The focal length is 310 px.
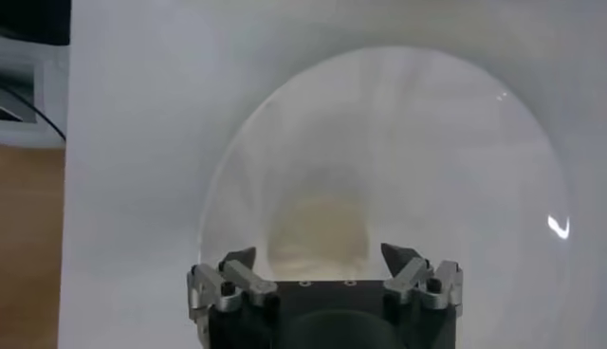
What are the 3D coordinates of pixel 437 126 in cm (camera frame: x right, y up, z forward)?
(11.0, 4.5, 26.0)

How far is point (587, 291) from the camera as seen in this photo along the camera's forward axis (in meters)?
0.301

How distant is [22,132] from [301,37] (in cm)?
79.5

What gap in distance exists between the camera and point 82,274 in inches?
8.74

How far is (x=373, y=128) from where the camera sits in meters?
0.251

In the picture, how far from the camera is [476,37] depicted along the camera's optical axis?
26.9 centimetres

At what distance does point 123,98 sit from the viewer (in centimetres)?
22.3

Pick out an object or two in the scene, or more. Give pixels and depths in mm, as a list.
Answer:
- baozi (318, 229): 248 mm

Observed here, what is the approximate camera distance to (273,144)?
9.23 inches

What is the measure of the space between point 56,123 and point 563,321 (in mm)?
934

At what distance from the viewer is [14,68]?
2.207 ft

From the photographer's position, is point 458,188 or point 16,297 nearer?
point 458,188

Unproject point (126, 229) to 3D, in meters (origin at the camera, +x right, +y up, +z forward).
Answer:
(-0.131, -0.036, 0.226)

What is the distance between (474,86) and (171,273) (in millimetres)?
285

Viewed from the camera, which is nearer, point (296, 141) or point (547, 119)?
point (296, 141)

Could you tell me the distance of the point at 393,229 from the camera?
0.852ft

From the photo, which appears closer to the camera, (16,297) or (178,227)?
(178,227)

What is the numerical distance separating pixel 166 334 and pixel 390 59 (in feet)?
0.899
